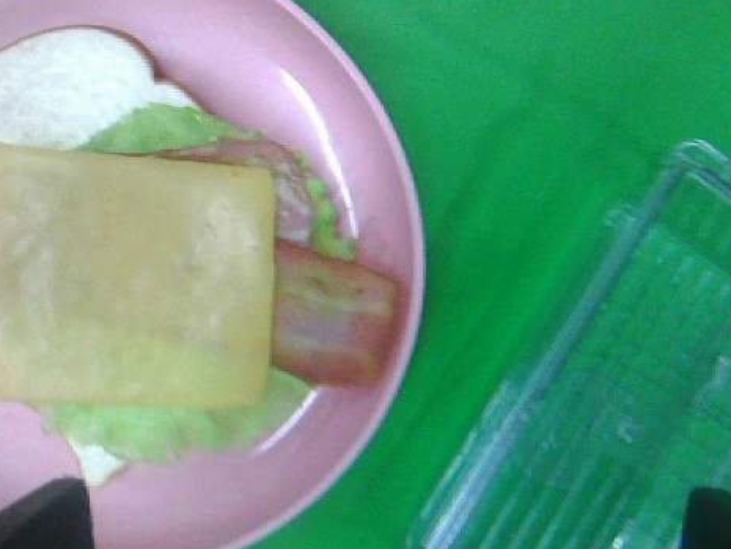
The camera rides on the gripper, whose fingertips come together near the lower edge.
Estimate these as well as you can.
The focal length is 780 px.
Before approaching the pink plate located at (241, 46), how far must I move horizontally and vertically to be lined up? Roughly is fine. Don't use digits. Two inches to the left; three inches up
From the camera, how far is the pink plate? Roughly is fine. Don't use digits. Ten inches
